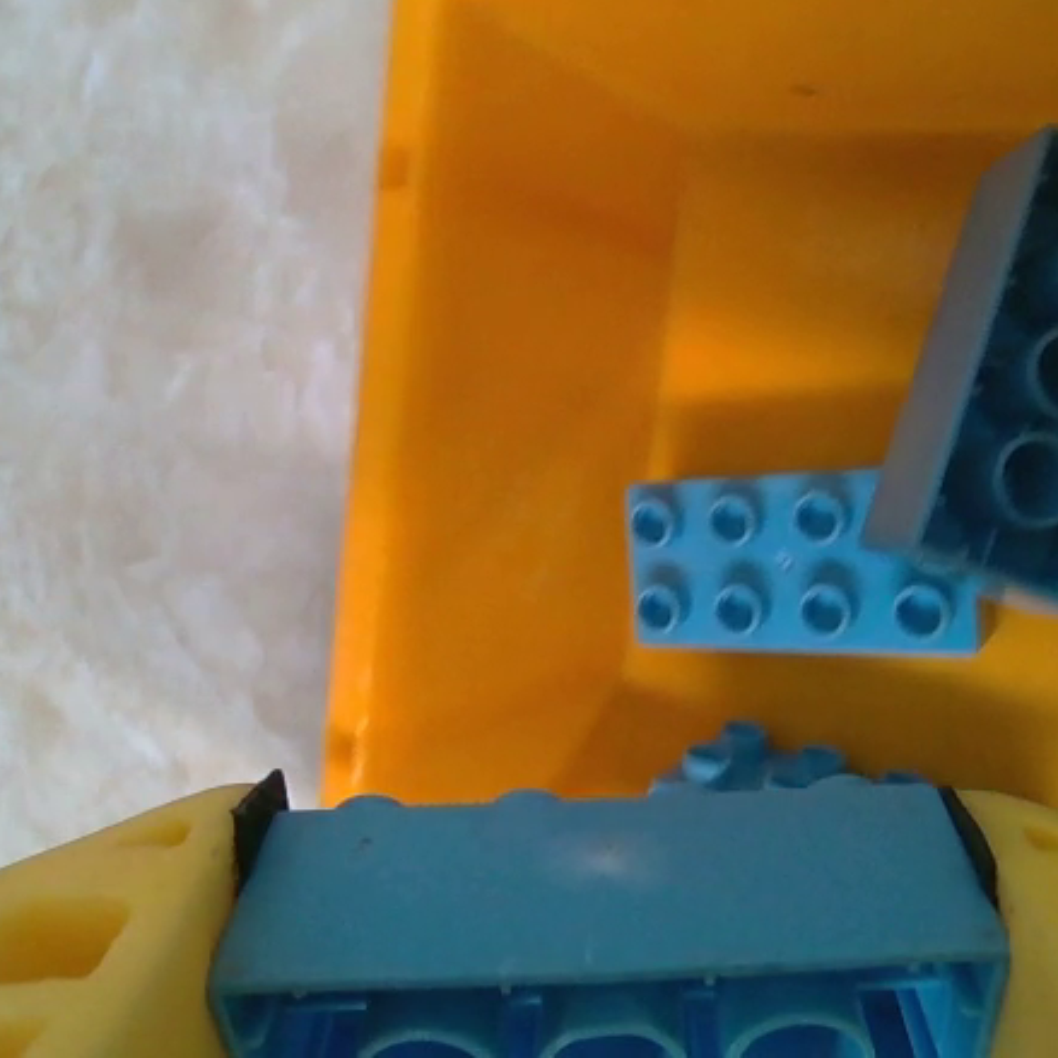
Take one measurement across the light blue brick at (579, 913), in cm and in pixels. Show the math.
True size ≈ 6.1 cm
Edges: (232, 913), (998, 913)
Size in pixels = 998 - 232 = 766 px
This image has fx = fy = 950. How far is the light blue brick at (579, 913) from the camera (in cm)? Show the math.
Depth = focal length · true size / size in pixels = 950 · 6.1 / 766 = 7.6 cm
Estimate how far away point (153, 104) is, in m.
0.29
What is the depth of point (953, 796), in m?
0.09
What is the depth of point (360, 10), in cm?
24.3
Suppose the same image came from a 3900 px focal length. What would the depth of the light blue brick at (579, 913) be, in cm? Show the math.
Depth = focal length · true size / size in pixels = 3900 · 6.1 / 766 = 31.1 cm
